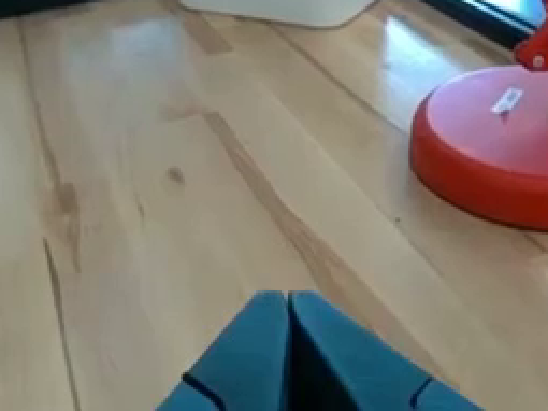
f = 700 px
[INFO] the spot at (7, 132) depth beyond the spot at (478, 366): 0.20 m
[INFO] the spot at (41, 257) range from camera: 0.36 m
[INFO] depth reading for the spot at (396, 341): 0.30 m
